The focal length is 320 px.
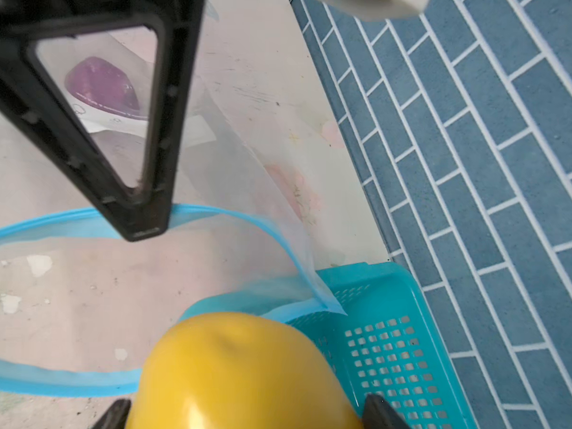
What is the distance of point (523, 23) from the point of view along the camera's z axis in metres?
0.422

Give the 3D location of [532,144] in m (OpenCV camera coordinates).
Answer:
(0.277, -0.074, 0.416)

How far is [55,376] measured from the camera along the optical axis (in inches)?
8.72

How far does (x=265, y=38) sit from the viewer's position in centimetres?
58.5

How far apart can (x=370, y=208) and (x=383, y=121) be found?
0.136m

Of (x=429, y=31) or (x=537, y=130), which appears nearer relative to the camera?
(x=537, y=130)

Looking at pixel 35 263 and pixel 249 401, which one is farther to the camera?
pixel 35 263

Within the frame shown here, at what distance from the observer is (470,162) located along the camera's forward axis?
1.530 ft

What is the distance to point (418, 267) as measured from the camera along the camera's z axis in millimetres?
523

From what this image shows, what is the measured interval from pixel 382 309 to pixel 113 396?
27.2cm

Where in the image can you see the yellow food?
(247, 377)

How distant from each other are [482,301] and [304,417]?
1.520 ft

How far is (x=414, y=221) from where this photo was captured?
0.528 metres

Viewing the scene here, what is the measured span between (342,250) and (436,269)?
0.478 ft

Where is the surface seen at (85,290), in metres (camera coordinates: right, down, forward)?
(-0.177, 0.063, 0.261)

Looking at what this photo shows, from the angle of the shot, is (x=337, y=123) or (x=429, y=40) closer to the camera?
(x=429, y=40)

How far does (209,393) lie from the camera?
0.228ft

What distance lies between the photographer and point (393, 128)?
1.807 feet
